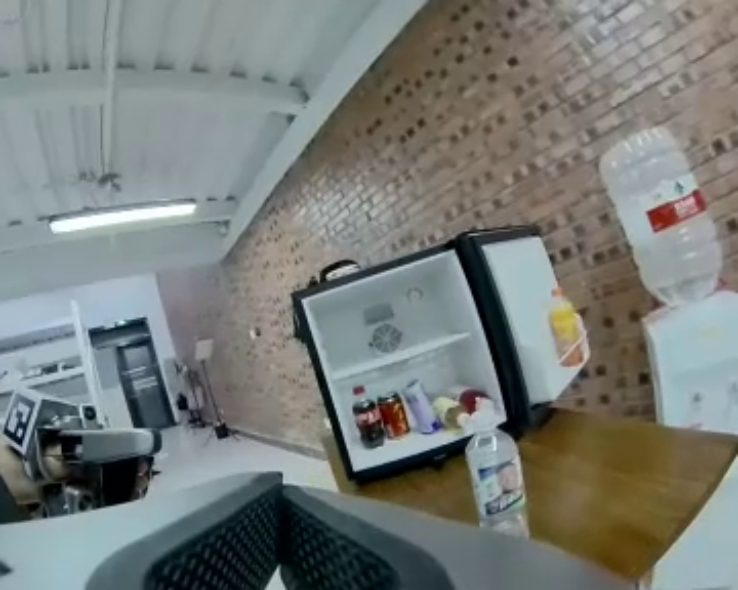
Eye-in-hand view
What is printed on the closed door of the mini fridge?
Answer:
The mini fridge's door isn't closed; it is standing wide open.
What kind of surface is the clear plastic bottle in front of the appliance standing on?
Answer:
It is standing on a brown wooden tabletop.
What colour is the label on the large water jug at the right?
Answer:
The label on the large jug is red.
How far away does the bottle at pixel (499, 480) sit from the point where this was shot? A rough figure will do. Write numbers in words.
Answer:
Thirty-six centimetres
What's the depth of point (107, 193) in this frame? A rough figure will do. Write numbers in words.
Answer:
One hundred sixty-five centimetres
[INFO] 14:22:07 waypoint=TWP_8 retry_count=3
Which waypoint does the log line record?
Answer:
TWP_8
